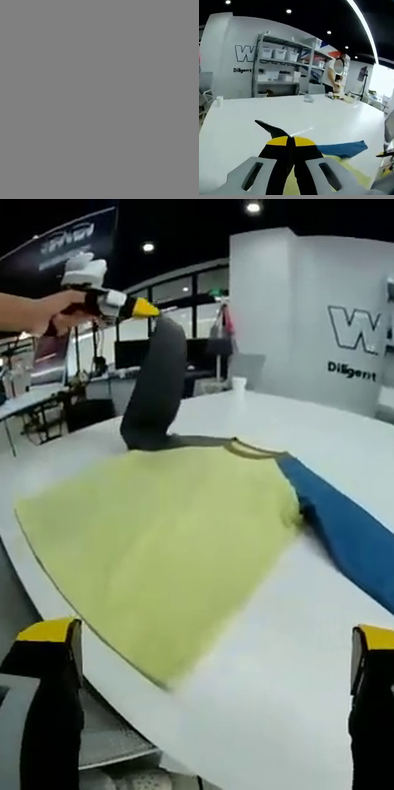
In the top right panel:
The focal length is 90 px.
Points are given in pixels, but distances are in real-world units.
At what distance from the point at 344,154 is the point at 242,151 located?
0.483 meters

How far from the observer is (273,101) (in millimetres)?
884

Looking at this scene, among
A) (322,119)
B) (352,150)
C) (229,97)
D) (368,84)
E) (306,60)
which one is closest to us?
(352,150)

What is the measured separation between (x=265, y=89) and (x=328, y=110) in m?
2.120

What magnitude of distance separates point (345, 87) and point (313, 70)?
2.610 m

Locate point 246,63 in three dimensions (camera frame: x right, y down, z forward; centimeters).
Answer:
(-134.3, -91.6, 202.6)

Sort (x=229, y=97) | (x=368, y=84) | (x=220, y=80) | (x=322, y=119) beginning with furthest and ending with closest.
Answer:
(x=368, y=84) → (x=229, y=97) → (x=220, y=80) → (x=322, y=119)

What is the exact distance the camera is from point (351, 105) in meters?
1.182

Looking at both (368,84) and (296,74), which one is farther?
(368,84)

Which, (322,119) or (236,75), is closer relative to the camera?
(322,119)

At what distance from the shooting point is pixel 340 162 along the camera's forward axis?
0.310 metres

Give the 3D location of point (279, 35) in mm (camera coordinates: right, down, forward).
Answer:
(-515, -1881, 2224)

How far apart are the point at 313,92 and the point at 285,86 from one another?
1.630 metres

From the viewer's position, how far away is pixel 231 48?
161.0 centimetres

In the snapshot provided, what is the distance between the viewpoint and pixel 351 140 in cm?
47.6

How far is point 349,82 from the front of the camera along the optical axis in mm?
4562

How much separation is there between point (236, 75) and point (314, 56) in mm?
2841

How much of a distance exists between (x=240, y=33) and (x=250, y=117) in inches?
94.72

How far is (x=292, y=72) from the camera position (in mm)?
2510

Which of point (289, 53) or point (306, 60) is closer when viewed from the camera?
point (289, 53)

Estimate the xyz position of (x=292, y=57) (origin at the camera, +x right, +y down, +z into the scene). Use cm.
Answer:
(-10.5, -101.4, 210.2)

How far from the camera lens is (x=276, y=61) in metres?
2.508

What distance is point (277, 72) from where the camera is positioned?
231.4cm
